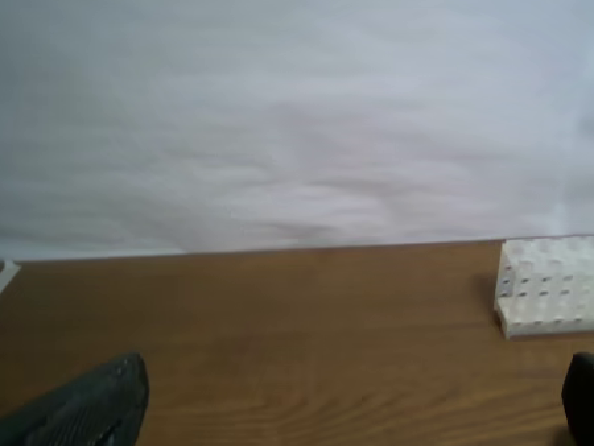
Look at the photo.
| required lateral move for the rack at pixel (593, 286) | right |
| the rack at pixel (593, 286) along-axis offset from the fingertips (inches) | 11.8 |
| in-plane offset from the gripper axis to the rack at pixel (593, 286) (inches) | right 9.5; down 7.1 |
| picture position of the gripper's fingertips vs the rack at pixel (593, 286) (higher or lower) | lower |
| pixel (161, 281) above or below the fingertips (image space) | above |
